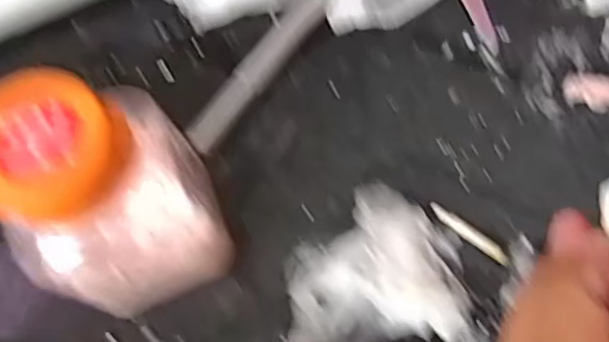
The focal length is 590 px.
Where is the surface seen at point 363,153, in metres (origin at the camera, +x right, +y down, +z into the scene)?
(0.021, -0.006, 0.199)

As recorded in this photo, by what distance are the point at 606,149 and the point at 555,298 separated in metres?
0.08

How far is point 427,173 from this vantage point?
0.634ft

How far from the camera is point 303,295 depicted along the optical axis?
0.18 m

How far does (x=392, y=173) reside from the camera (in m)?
0.20

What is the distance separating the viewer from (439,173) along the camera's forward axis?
7.58 inches

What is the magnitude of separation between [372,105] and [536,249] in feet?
0.24

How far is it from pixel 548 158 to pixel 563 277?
0.06 meters

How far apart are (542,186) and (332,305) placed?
0.08 m

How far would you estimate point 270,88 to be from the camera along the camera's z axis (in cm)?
21.0

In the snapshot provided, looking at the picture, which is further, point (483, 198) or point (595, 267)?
point (483, 198)

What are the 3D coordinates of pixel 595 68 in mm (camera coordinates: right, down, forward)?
(105, -37, 197)

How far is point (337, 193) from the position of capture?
0.19 metres

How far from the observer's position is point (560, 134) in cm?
19.1

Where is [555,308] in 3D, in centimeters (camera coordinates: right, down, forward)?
(5.9, 3.2, 13.2)

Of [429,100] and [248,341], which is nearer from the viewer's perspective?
[248,341]

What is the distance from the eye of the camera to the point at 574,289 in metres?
0.13

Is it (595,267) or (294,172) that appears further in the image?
(294,172)

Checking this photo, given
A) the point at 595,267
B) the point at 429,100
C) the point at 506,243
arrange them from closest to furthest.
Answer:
the point at 595,267, the point at 506,243, the point at 429,100

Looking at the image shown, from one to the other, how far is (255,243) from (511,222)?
0.08 m

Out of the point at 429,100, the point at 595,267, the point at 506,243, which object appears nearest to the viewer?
the point at 595,267

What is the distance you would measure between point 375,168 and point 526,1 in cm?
9.0

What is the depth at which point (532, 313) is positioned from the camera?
0.14m
